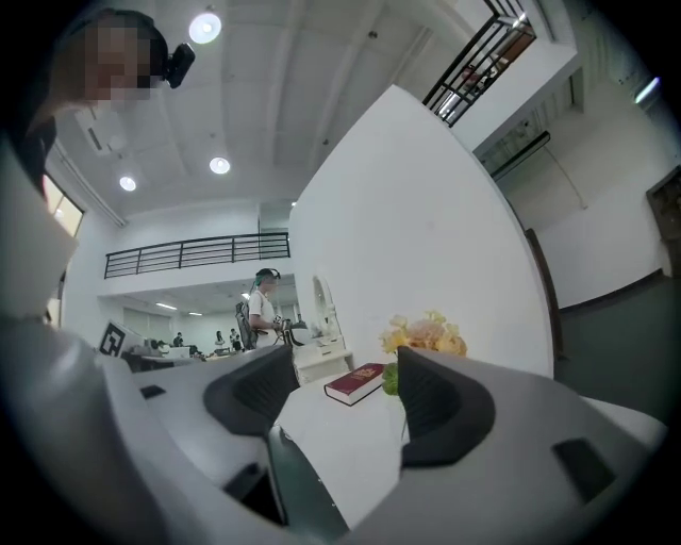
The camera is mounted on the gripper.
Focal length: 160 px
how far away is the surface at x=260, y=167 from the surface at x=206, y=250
Estimated: 3.35 m.

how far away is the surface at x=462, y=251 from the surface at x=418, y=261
Estimated: 0.19 m.

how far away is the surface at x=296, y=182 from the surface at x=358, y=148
Estimated: 5.33 m.

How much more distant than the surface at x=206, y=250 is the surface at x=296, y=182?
Just about 1.66 m.

